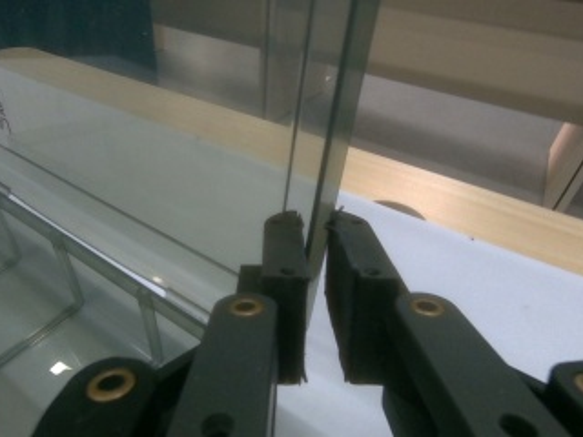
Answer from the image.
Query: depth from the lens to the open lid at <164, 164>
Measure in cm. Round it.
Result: 11 centimetres.
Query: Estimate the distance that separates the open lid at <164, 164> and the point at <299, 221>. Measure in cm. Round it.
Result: 4 centimetres.
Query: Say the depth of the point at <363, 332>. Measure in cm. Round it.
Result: 8 centimetres.
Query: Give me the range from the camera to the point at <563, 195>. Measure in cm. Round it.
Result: 129 centimetres.
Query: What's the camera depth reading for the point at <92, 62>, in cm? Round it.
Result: 11 centimetres.
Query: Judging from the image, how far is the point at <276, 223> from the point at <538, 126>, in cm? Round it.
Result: 221 centimetres.
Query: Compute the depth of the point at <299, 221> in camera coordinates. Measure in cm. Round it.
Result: 9 centimetres.
